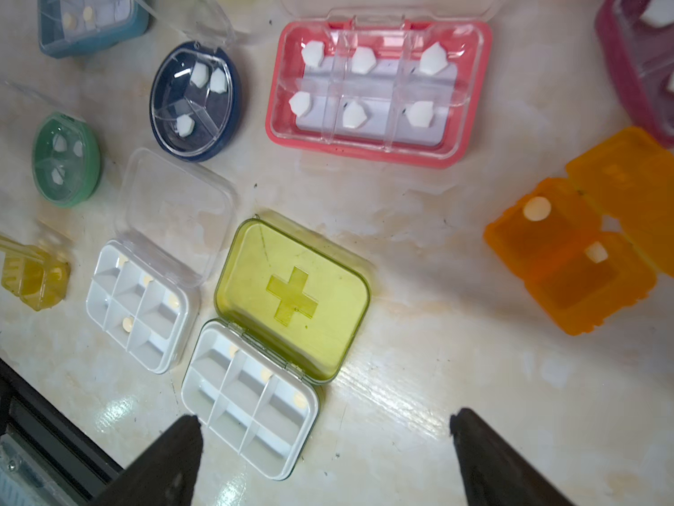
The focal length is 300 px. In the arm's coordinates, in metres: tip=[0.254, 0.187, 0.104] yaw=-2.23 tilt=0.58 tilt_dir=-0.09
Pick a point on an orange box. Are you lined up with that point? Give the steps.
Orange box: at (568, 260)
Spot straight below the gripper: (381, 354)
Offset right in the picture ≈ 0.088 m
Offset up in the picture ≈ 0.053 m
Picture right, in the arm's axes = (cos(yaw), sin(yaw)) = (cos(-2.23), sin(-2.23)) = (-0.612, -0.790)
Picture up, in the arm's axes = (-sin(yaw), cos(yaw)) = (0.790, -0.612)
Move = offset right × picture right + offset up × picture up = 0.088 × (-0.612, -0.790) + 0.053 × (0.790, -0.612) = (-0.012, -0.102) m
Target = tip + move = (0.254, 0.187) + (-0.012, -0.102) = (0.242, 0.085) m
Distance to move = √((-0.012)² + (-0.102)²) = 0.103 m
Lined up (within 0.02 m)? 0.103 ≥ 0.02, so no
